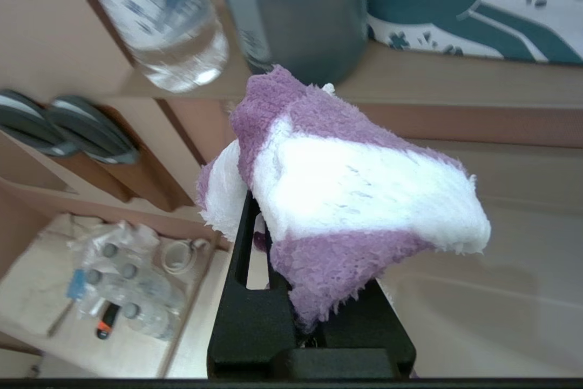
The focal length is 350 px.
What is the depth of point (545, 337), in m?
0.381
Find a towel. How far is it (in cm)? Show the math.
Position in the image: (31, 303)
Endpoints: (20, 327), (67, 214)
Size in pixels = sqrt((67 - 20)**2 + (327 - 214)**2) = 122 px
Real size ~ 33.0 cm
Distance from the camera = focal length * real size / size in pixels = 350 * 33.0 / 122 = 94.7 cm
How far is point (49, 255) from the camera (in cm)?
97.0
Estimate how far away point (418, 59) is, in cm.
20.0
